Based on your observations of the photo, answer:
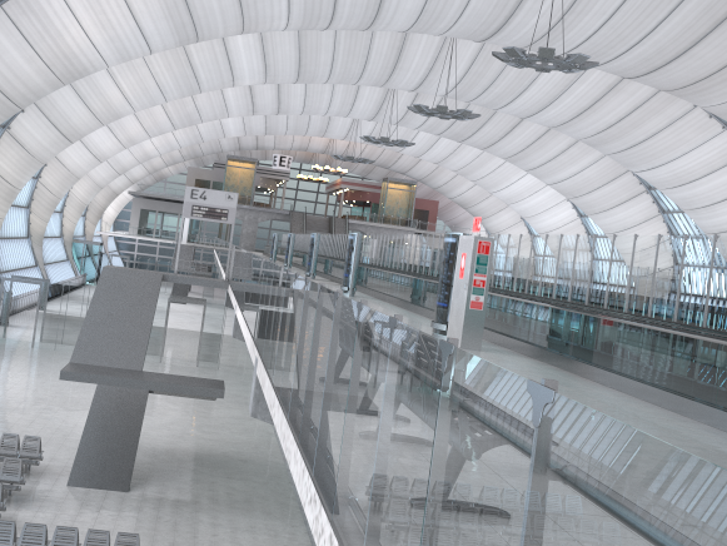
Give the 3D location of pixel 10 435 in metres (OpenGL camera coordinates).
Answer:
(-8.50, -3.90, -26.68)

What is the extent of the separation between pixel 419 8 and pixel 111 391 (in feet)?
79.1

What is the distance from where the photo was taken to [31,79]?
150 ft

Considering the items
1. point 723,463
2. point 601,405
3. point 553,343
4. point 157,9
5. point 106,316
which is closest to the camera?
point 723,463

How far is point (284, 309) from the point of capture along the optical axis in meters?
9.88

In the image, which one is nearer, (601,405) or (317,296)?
(317,296)

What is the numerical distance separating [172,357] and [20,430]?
2289 cm

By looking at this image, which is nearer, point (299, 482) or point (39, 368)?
point (299, 482)

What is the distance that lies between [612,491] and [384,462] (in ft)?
7.35

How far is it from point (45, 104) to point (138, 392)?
114ft

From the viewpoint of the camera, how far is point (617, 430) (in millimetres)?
1993

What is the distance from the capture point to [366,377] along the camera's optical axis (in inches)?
191

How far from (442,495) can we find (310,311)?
4411 millimetres

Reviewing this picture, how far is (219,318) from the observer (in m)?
52.2

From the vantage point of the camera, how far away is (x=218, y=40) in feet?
200

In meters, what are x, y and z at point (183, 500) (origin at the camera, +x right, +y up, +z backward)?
(-4.23, -5.32, -26.18)

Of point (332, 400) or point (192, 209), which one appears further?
point (192, 209)

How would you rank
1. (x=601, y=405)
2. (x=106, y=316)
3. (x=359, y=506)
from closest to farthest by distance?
1. (x=359, y=506)
2. (x=601, y=405)
3. (x=106, y=316)

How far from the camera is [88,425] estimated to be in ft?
94.1

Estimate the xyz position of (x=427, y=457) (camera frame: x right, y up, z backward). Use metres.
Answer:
(0.20, -0.57, -3.47)

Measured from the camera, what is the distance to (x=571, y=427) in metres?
2.23

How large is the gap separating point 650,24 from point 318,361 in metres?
43.1

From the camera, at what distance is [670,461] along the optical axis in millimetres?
1768
